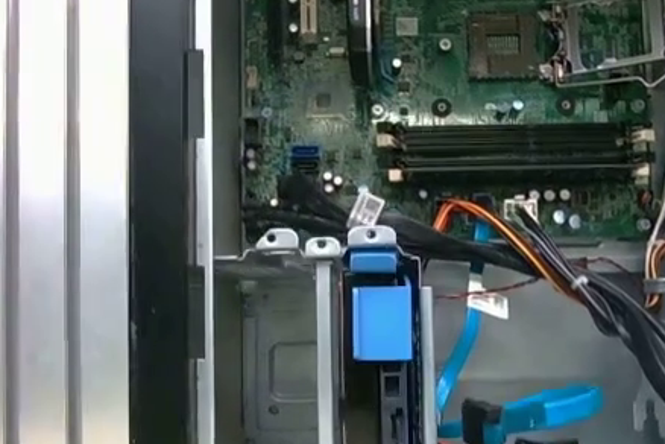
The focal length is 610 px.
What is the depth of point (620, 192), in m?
0.359
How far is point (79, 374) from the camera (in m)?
0.376
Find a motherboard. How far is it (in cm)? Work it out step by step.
Location: (418, 73)
Edges: (246, 72), (630, 72)
Size in the image = 630 - 246 = 384 px
Physical size ≈ 22.7 cm
Depth = focal length × physical size / size in the image = 610 × 22.7 / 384 = 36.1 cm
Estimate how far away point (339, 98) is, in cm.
36.4
